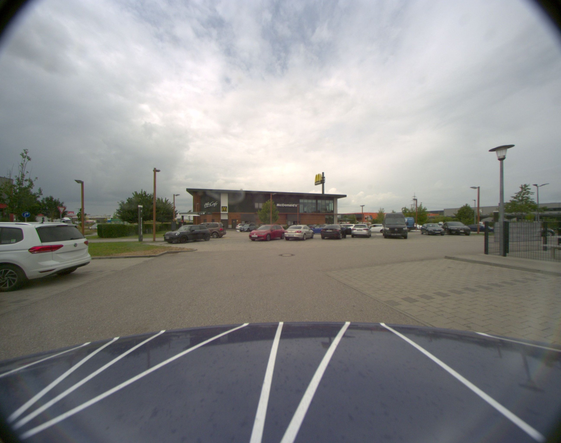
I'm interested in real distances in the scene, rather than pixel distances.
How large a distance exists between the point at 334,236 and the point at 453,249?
8382 millimetres

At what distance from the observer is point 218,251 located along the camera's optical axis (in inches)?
459

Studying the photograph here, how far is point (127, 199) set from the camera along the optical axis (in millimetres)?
28779

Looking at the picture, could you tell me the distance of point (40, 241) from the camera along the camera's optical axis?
492 cm

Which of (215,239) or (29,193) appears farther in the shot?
(215,239)

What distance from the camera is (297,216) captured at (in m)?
51.6

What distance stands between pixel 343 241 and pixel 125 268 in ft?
48.4

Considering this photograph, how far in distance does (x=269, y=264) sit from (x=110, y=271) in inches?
226

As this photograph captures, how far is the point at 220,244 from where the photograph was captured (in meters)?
15.6

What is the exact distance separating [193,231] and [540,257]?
18723 mm

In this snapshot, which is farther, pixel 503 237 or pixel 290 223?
pixel 290 223

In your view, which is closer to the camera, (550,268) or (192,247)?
(550,268)

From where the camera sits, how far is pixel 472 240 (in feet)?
55.7

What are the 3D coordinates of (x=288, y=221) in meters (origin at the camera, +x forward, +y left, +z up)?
(51.05, -1.85, 0.62)

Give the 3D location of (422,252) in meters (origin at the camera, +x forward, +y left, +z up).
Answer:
(9.81, -7.01, -1.41)

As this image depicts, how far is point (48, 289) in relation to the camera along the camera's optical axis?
520 centimetres

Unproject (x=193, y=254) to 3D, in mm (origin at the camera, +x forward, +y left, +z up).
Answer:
(10497, 4688, -1631)

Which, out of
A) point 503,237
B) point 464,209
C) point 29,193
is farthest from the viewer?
point 464,209

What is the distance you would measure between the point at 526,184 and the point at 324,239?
27.1 meters

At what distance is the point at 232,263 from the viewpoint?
26.5 ft

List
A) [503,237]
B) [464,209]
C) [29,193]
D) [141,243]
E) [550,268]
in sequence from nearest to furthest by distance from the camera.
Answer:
[550,268]
[503,237]
[29,193]
[141,243]
[464,209]

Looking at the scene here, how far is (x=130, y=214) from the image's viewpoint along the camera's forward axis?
28340 millimetres

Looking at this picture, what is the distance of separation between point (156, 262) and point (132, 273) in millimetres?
1683
